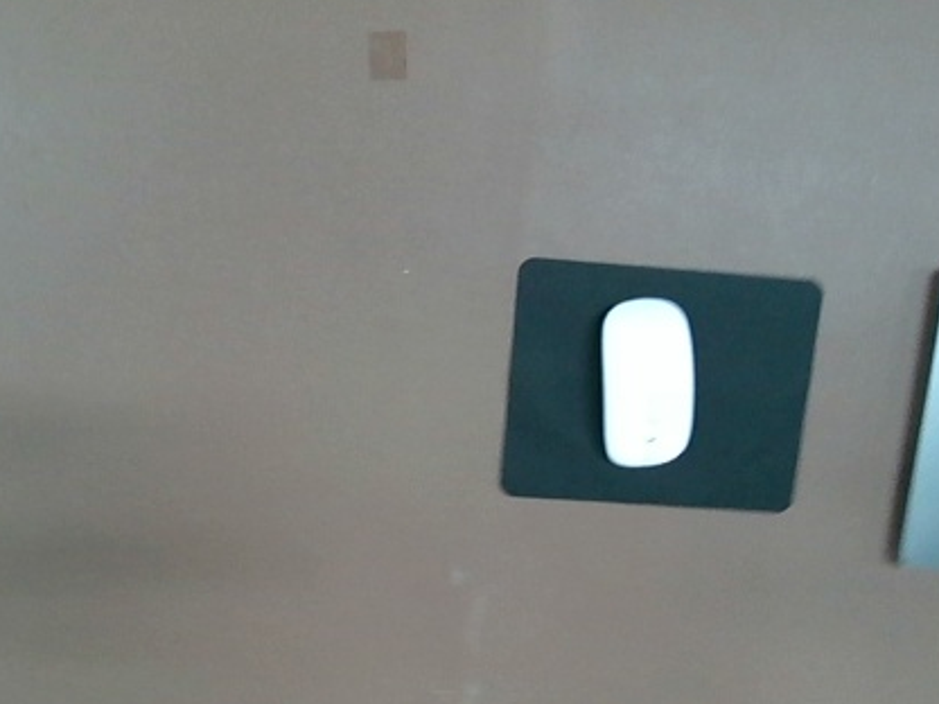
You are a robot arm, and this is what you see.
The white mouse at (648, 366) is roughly 6.1cm across.
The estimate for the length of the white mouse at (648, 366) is 11.2cm.
